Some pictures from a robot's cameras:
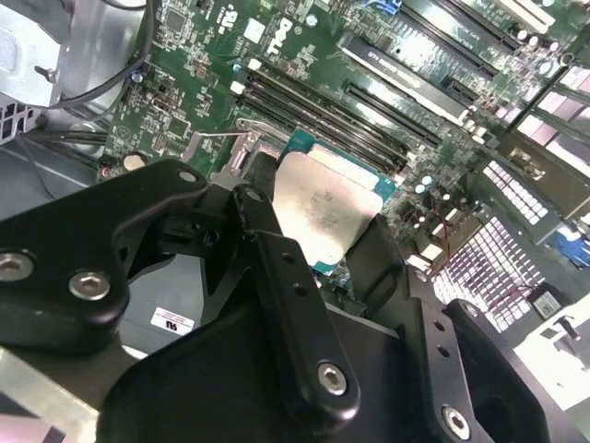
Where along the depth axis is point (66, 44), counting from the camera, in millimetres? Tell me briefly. Roughly 207 mm.
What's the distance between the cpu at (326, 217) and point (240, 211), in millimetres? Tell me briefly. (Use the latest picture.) Around 51 mm.
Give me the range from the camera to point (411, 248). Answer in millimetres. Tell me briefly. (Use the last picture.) Close to 337 mm.
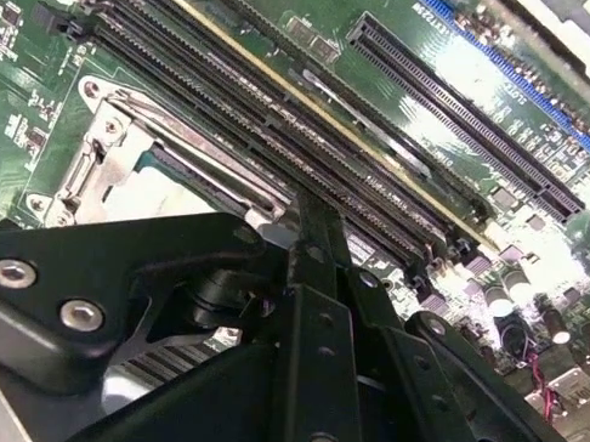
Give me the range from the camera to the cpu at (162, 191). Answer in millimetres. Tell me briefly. 172 mm.
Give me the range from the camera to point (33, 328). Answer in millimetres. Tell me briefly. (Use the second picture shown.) Approximately 64 mm.
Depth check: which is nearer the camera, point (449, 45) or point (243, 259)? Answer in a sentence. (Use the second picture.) That would be point (243, 259).
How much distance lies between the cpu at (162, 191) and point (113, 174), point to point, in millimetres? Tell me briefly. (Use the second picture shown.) About 19 mm, straight-line.
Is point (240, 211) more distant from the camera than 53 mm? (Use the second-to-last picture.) yes
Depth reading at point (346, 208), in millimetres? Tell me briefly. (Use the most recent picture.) About 171 mm.
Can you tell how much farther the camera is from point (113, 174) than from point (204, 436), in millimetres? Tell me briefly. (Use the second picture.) About 108 mm further away.
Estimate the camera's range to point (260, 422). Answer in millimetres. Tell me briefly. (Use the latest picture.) 70 mm or so.
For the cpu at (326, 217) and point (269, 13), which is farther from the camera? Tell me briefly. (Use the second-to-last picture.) Point (269, 13), I'd say.
